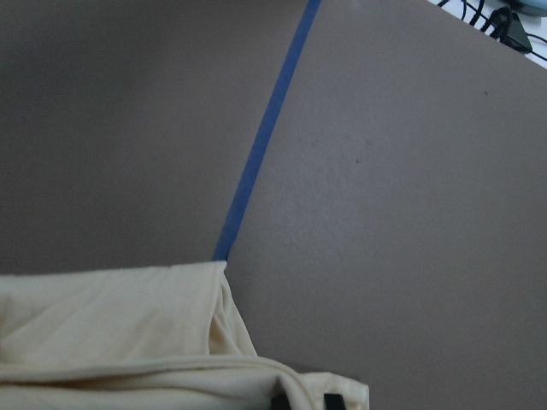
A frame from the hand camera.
### Which object has the greater depth, the spot at pixel (x=214, y=222) or the spot at pixel (x=390, y=181)?
The spot at pixel (x=390, y=181).

### Which of the spot at pixel (x=377, y=358) and the spot at pixel (x=77, y=296) is at the greater distance from the camera?
The spot at pixel (x=377, y=358).

### What distance separates the spot at pixel (x=58, y=383) from the camera, in cm?
Around 18.2 centimeters.

### What's the z-distance of the spot at pixel (x=90, y=132) from the camera, in cm?
Around 24.7 centimeters.

### the depth at the spot at pixel (x=391, y=244), in cm?
Around 29.0 centimeters.

### So how far is the spot at pixel (x=214, y=222) from the spot at pixel (x=377, y=358), in cm?
Around 13.7 centimeters.

